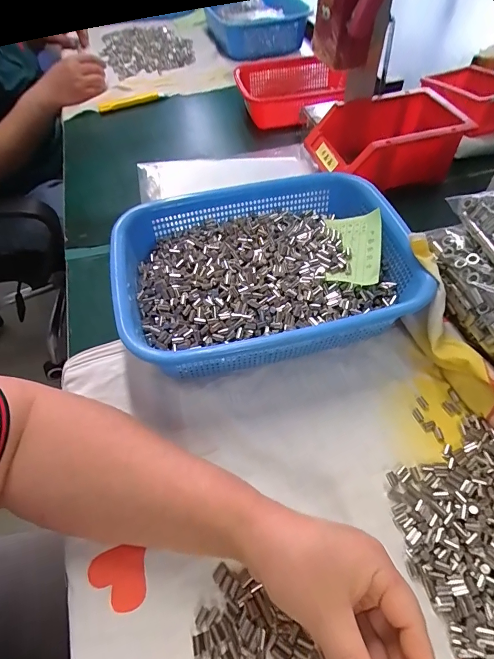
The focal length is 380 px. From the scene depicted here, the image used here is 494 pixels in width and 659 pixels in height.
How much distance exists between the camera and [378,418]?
336 millimetres

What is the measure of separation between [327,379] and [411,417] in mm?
79

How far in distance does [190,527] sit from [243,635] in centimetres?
8.3

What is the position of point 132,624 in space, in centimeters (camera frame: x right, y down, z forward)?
(-7.7, 19.9, 25.6)

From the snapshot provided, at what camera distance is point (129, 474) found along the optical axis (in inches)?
9.94

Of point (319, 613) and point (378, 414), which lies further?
point (378, 414)

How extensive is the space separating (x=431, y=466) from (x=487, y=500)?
4.3 centimetres

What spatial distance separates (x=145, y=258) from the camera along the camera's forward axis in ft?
1.345

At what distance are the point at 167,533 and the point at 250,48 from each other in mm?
902

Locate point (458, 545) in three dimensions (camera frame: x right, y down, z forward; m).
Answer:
(0.151, 0.155, 0.270)

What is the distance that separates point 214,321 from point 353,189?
8.86 inches

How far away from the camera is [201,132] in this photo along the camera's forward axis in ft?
2.637

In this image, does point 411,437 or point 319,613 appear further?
point 411,437

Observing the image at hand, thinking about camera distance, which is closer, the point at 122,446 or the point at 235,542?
the point at 235,542

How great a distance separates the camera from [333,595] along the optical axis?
20.9cm

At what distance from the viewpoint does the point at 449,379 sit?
13.82 inches

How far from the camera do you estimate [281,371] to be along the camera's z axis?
14.44 inches

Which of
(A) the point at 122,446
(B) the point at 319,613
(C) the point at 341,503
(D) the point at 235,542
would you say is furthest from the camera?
(C) the point at 341,503

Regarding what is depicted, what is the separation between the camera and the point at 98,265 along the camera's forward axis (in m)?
0.447

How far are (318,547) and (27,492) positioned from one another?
197 millimetres

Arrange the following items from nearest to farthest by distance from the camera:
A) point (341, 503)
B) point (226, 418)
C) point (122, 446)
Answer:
point (122, 446) → point (341, 503) → point (226, 418)

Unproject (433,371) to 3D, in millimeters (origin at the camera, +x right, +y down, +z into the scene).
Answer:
(176, 40, 358)

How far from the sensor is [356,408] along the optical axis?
0.341m
